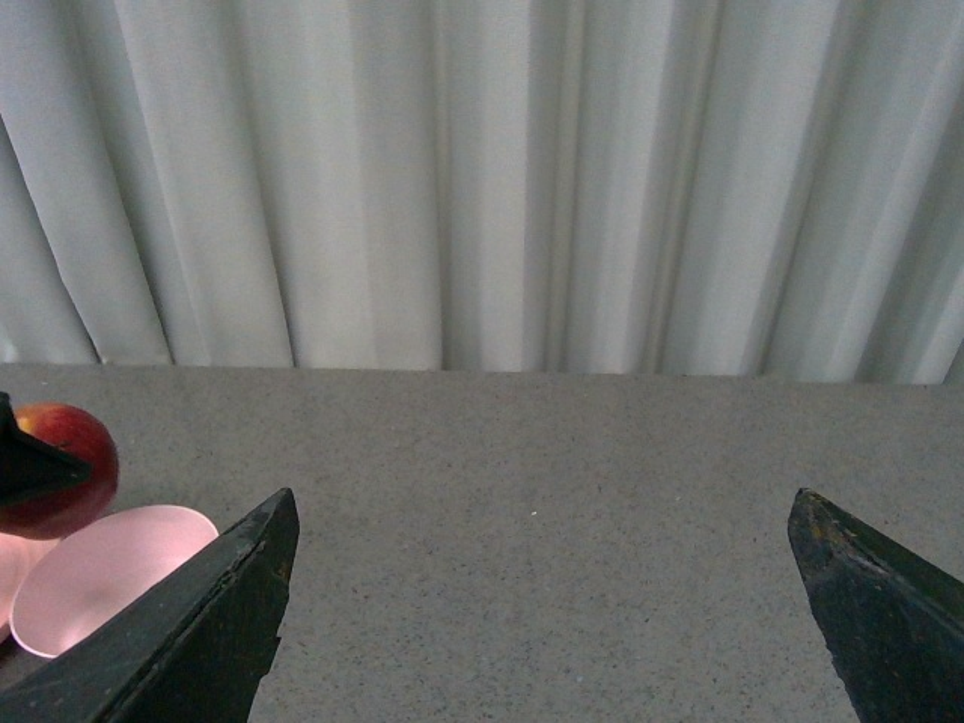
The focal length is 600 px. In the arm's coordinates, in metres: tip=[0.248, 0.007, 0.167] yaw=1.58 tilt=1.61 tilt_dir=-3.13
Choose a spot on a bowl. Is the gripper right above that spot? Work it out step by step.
Bowl: at (104, 586)
Where the gripper would land: below the picture
Gap right in the picture ≈ -0.279 m
Gap up in the picture ≈ 0.219 m
Picture right, in the arm's axes = (cos(yaw), sin(yaw)) = (cos(1.58), sin(1.58)) = (-0.009, 1.000)
Picture up, in the arm's axes = (-sin(yaw), cos(yaw)) = (-1.000, -0.009)
Move = gap right * picture right + gap up * picture up = -0.279 * (-0.009, 1.000) + 0.219 * (-1.000, -0.009) = (-0.216, -0.281) m
Goal = tip + move = (0.248, 0.007) + (-0.216, -0.281) = (0.032, -0.274) m
Length of the move = sqrt((-0.216)^2 + (-0.281)^2) = 0.354 m
Lined up (within 0.02 m)? 0.354 >= 0.02, so no
